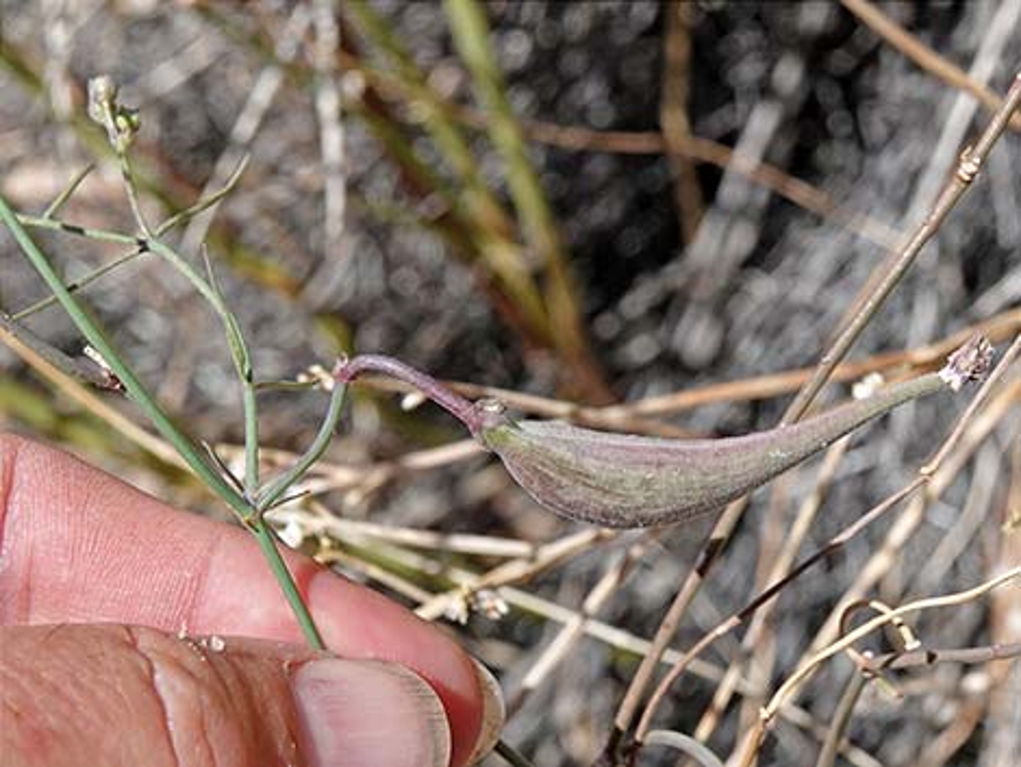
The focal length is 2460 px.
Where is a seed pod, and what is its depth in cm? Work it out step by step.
Pixel: (663, 463)
Edge pixels: (344, 379), (982, 372)
Apparent span = √((982 − 344)² + (379 − 372)²) = 638 px
Physical span ≈ 6.6 cm
Distance = focal length × physical span ÷ apparent span = 2460 × 6.6 ÷ 638 = 25.4 cm
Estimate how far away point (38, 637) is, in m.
0.28
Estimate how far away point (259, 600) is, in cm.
35.6
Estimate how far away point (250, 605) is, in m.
0.36
